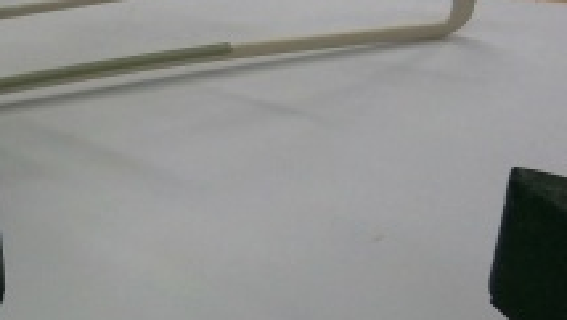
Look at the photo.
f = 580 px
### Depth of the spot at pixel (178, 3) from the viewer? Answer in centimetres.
Approx. 40.9 centimetres.

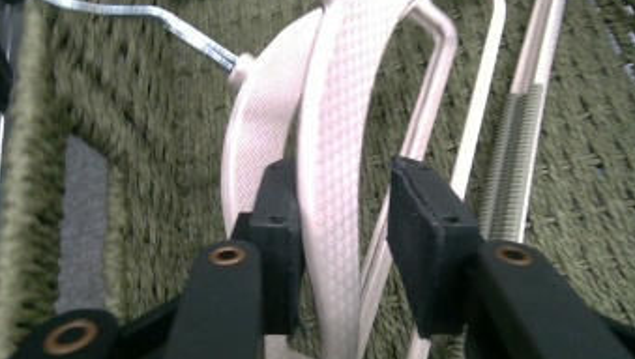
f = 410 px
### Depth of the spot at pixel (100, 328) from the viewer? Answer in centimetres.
Approx. 6.0 centimetres.

